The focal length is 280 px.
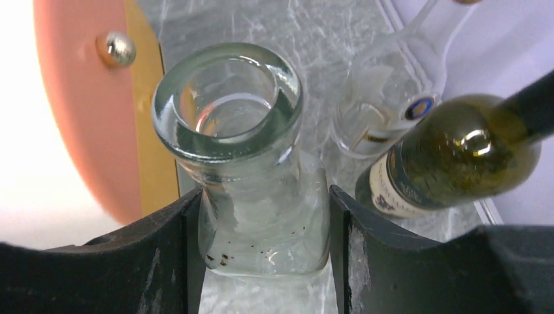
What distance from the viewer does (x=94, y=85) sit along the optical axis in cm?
15.7

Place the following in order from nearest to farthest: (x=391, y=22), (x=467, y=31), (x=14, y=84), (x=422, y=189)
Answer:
(x=14, y=84), (x=422, y=189), (x=467, y=31), (x=391, y=22)

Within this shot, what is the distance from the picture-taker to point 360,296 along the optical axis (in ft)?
0.296

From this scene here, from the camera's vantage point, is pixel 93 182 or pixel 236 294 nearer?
pixel 93 182

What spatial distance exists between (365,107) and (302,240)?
192 millimetres

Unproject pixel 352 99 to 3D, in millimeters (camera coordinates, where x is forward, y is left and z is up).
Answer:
(297, -74, 59)

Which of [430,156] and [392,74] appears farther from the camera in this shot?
[392,74]

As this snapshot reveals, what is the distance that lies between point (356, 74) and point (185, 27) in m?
0.305

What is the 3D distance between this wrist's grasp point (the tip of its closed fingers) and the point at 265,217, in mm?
29

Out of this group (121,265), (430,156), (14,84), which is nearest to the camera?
(121,265)

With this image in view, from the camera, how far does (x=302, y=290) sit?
33.0cm

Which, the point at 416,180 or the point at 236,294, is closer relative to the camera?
the point at 416,180

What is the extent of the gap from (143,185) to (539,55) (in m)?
0.410

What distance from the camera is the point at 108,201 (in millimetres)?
155

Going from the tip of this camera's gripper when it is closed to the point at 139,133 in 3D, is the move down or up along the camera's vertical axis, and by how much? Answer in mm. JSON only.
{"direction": "up", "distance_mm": 34}

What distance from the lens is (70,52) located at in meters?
0.143

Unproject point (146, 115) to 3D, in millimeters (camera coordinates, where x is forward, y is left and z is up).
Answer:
(221, 106, 31)

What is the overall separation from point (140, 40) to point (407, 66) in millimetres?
230

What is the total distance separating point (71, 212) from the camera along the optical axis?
0.151 meters

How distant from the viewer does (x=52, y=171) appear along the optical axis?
0.137 metres

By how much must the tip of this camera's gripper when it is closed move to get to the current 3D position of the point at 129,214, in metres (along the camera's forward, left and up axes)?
(0.021, 0.087, -0.017)

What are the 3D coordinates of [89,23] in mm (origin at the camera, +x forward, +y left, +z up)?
(166, 114, 78)

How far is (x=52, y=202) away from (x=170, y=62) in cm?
32.4

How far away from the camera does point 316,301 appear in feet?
1.073

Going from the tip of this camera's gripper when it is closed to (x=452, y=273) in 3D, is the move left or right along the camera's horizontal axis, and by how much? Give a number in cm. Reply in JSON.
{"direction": "right", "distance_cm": 3.4}

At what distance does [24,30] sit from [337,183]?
32.4 centimetres

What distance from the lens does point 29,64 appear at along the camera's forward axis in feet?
0.421
